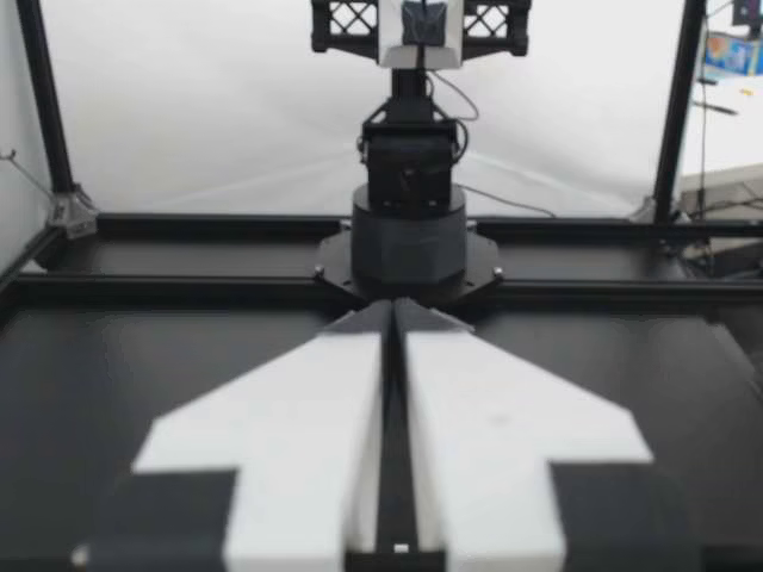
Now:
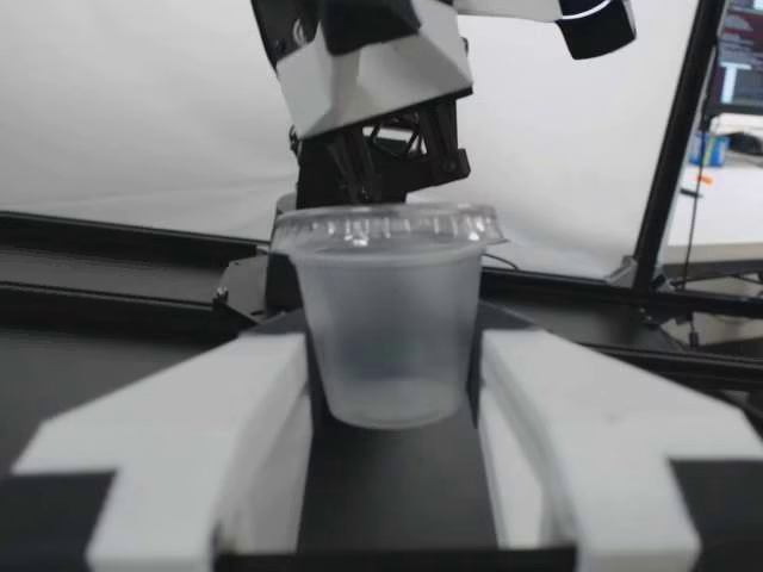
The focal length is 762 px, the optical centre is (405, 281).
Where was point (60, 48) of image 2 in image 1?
[165, 74]
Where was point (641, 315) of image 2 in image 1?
[662, 246]
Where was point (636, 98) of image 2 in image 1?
[644, 61]
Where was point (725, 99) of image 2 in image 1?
[762, 11]
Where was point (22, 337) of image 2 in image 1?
[183, 319]
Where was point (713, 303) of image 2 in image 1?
[725, 229]
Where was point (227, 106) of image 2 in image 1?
[302, 102]
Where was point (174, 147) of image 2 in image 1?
[264, 141]
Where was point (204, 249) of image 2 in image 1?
[299, 228]
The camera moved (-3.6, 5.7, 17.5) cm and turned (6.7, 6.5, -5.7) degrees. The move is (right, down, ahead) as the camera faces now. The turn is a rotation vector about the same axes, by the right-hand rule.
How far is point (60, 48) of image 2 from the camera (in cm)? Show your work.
Same point in image 1: (165, 74)
Lens distortion: small
Corrected for the turn = (165, 74) rotated by (-6.7, -6.5, 5.7) degrees = (92, 133)
Shift in y = 133 − 48 = 85 px
Pixels from centre = 133 − 281 = -148 px
Depth = (focal length × move down − pixels from centre × move ahead) / shift = (762 × 5.7 − (-148) × 17.5) / 85 = (4343.4 − (-2590)) / 85 = 6933.4 / 85 = 81.6 cm
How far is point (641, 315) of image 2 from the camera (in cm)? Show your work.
Same point in image 1: (662, 246)
Lens distortion: small
Corrected for the turn = (662, 246) rotated by (-6.7, -6.5, 5.7) degrees = (567, 356)
Shift in x = 567 − 641 = -74 px
Pixels from centre = 567 − 405 = 162 px
Depth = (focal length × move right − pixels from centre × move ahead) / shift = (762 × (-3.6) − 162 × 17.5) / (-74) = (-2743.2 − 2835) / (-74) = -5578.2 / (-74) = 75.4 cm
